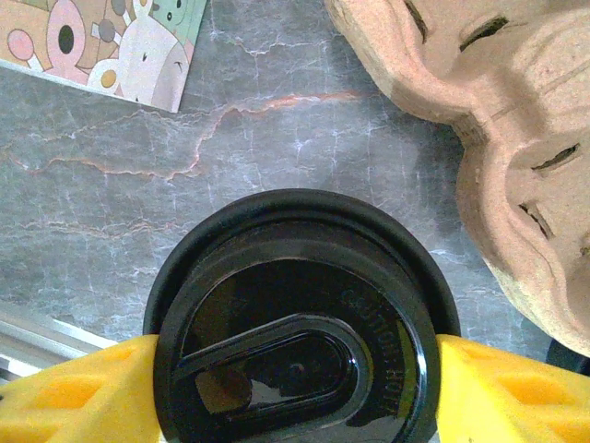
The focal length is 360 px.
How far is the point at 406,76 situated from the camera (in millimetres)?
127

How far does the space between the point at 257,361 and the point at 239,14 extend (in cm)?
18.6

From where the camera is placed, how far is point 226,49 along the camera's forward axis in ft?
0.664

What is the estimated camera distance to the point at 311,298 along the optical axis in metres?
0.086

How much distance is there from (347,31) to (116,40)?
0.092 meters

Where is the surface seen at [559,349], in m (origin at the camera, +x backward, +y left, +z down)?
(-0.190, -0.139, 0.070)

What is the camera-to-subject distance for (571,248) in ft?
0.541

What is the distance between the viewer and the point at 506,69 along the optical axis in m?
0.126

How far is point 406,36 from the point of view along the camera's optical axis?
0.127 metres

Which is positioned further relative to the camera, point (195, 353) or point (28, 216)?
point (28, 216)

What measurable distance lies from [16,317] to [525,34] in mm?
328

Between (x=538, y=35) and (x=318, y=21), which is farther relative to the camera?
(x=318, y=21)

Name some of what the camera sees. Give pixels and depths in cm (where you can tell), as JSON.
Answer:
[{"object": "brown pulp carrier", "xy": [516, 166]}, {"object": "takeout coffee", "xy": [295, 314], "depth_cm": 8.7}]

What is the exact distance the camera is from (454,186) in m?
0.196

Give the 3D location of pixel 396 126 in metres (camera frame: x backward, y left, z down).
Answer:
(-0.195, -0.053, -0.050)

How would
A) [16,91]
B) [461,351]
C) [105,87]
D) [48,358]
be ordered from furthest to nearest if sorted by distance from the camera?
[48,358], [16,91], [105,87], [461,351]

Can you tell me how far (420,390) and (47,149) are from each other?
250 mm

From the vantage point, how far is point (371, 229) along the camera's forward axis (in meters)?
0.094
